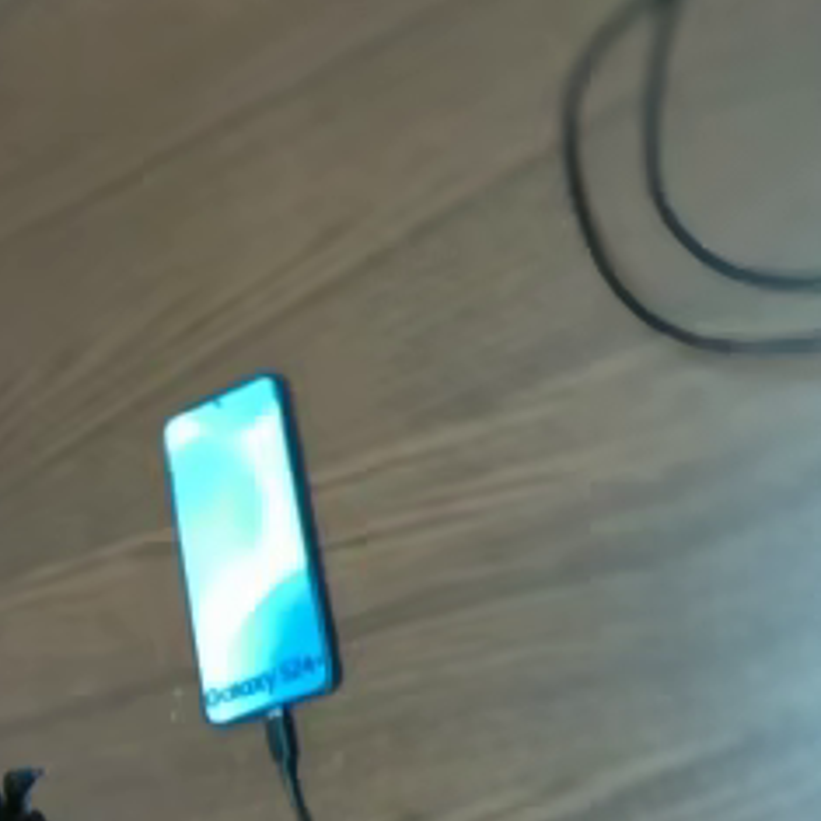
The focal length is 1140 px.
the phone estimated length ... 16.1 cm
